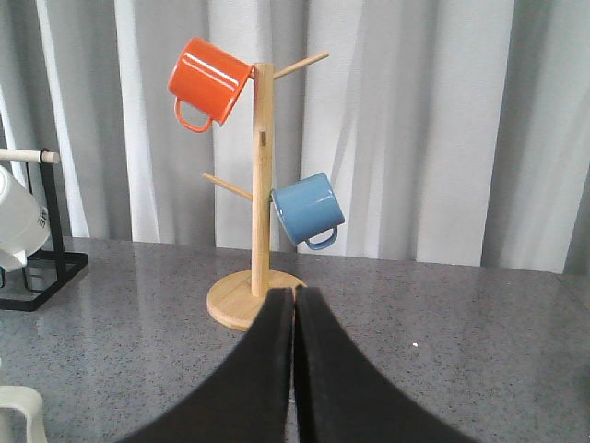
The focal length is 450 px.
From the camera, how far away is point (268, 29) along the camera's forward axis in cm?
61.0

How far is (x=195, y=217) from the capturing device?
729 mm

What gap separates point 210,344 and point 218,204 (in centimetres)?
28.3

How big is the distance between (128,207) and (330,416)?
0.730 meters

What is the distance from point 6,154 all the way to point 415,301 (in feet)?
1.704

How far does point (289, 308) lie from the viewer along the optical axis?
0.100m

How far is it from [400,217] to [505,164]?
0.528 ft

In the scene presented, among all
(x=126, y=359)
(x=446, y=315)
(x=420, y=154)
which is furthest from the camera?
(x=420, y=154)

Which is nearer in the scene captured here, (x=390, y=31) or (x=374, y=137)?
(x=390, y=31)

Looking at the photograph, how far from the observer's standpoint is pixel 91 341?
48.4cm

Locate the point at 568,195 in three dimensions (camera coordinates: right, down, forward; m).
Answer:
(0.371, -0.023, 0.627)

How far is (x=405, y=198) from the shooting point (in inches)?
26.32

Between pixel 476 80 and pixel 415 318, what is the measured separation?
1.020 feet

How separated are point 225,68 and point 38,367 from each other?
1.139 feet

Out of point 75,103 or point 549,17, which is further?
point 75,103

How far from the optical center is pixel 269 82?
0.466m

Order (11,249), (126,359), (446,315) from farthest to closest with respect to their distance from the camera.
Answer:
(446,315) > (11,249) > (126,359)

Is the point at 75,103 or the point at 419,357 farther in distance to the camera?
the point at 75,103

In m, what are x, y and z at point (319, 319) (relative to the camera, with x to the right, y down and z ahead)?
(0.004, 0.023, 0.095)

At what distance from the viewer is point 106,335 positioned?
495mm

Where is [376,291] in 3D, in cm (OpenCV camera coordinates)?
(10.4, 10.5, 60.2)

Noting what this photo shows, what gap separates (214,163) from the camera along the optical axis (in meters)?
0.707

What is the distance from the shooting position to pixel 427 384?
0.443m
